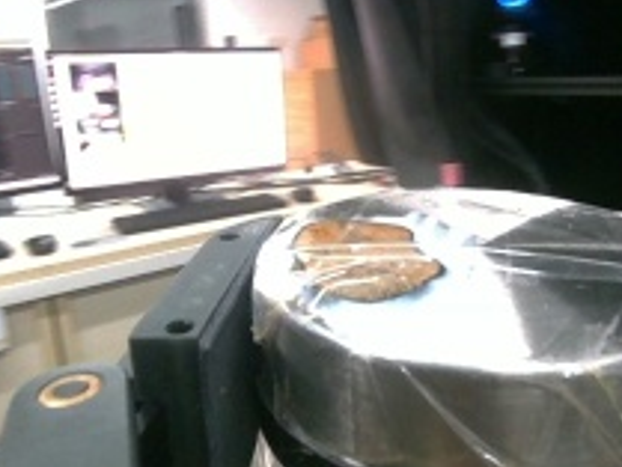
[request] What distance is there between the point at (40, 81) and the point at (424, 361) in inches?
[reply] 69.2
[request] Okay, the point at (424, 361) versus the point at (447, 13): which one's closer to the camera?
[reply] point at (424, 361)
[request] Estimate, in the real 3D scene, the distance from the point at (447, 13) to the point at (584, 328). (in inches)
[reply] 58.3
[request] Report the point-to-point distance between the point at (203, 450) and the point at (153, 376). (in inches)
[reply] 0.4
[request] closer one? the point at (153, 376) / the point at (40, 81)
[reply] point at (153, 376)
